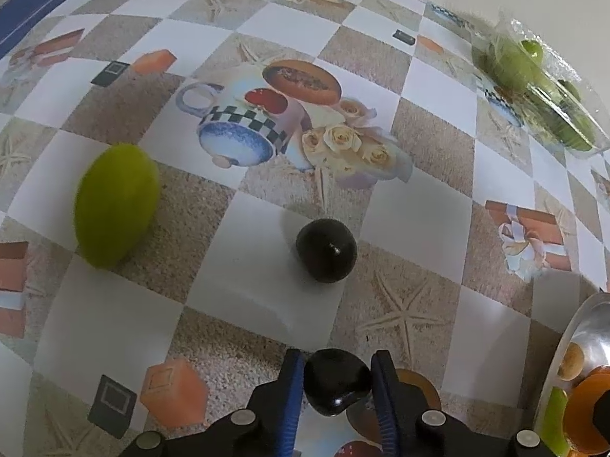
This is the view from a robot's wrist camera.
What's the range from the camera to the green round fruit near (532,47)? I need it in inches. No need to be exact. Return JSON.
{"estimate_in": 10}
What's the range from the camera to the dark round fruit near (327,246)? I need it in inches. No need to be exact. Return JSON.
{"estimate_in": 5}
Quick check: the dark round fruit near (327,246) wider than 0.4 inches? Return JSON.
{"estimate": true}
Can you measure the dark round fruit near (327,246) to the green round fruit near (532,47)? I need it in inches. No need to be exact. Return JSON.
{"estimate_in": 15}
